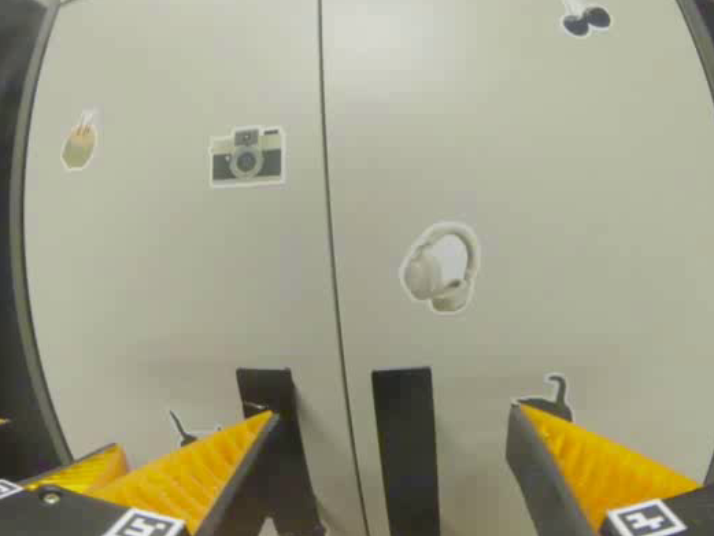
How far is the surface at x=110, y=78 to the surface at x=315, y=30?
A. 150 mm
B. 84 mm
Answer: A. 150 mm
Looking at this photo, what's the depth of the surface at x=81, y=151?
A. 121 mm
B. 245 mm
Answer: B. 245 mm
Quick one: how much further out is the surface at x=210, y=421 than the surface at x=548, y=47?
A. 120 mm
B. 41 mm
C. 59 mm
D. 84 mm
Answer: B. 41 mm
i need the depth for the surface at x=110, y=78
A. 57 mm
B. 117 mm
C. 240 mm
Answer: C. 240 mm
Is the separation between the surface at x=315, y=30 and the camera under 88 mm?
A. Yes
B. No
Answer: B. No
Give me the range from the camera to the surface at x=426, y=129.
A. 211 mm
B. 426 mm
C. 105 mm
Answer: A. 211 mm
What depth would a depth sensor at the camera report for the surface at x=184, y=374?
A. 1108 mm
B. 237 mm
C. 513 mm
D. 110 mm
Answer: B. 237 mm
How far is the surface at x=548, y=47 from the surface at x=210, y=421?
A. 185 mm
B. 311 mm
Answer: B. 311 mm
